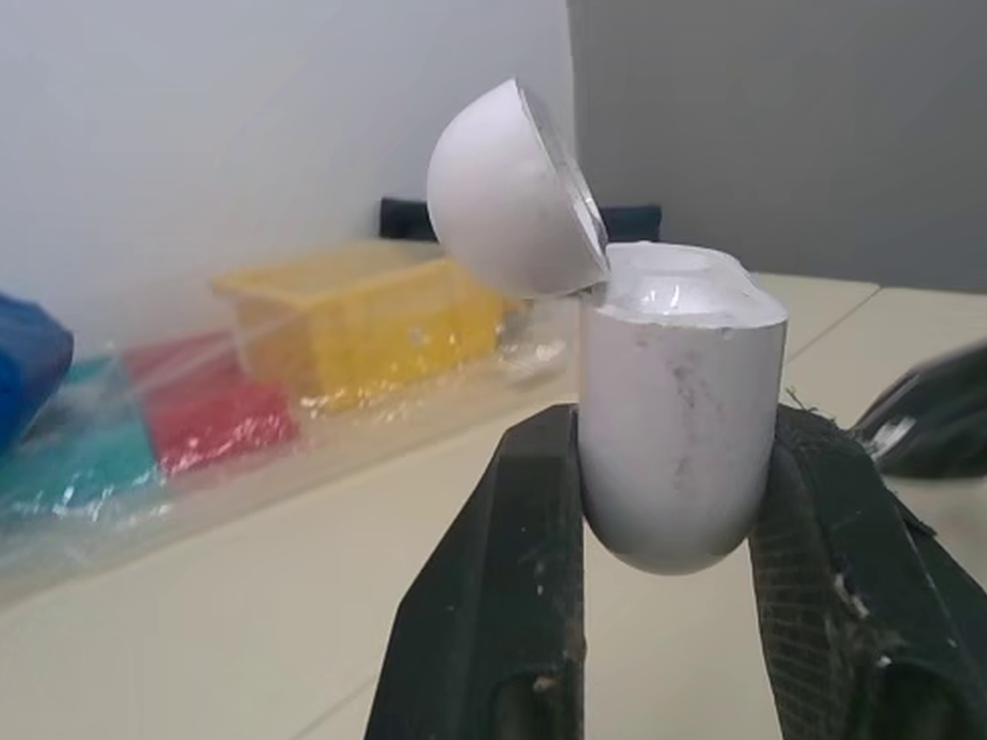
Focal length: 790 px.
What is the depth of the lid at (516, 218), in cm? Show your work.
Physical size ≈ 2.0 cm
Edges: (463, 111), (554, 294)
Size in pixels = sqrt((554 - 463)^2 + (294 - 111)^2) = 204 px
Distance = focal length * physical size / size in pixels = 790 * 2.0 / 204 = 7.7 cm
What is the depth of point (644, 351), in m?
0.075
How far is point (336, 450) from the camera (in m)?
0.406
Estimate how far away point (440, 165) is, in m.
0.076
